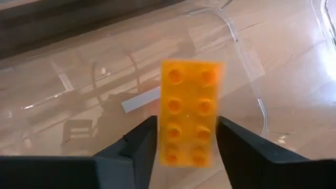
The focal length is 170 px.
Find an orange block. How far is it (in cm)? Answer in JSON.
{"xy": [189, 112], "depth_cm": 9.5}
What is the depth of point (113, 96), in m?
0.13
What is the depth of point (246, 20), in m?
0.17
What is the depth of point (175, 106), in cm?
9.5
